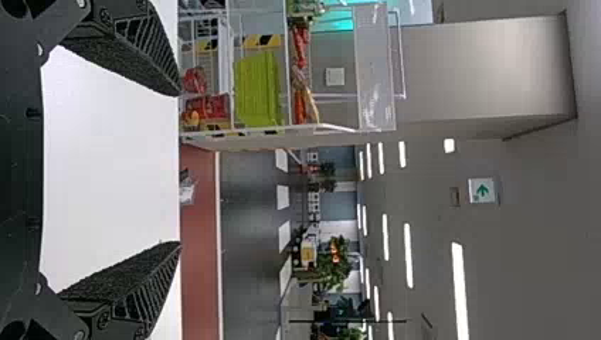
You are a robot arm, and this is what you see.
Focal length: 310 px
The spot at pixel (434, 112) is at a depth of 80.0 inches.
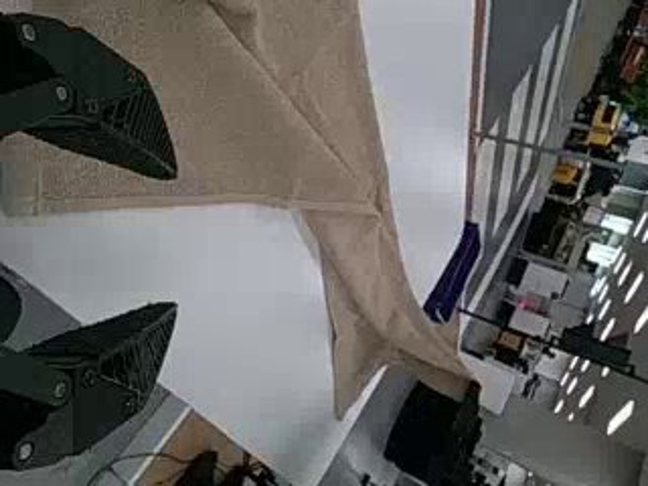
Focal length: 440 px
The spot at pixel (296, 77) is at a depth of 13.3 inches.
